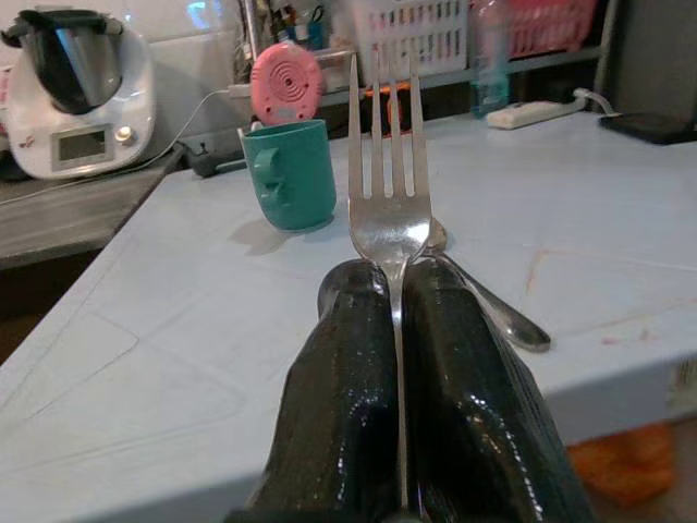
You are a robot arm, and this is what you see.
the spot at pixel (178, 154) distance from lens	103.6 cm.
the fork @ (389, 208) depth from viewpoint	11.9 cm.
nearer to lens (the spot at pixel (432, 47) / the spot at pixel (601, 403))	The spot at pixel (601, 403).
the spot at pixel (578, 108) distance to camera	76.7 cm.
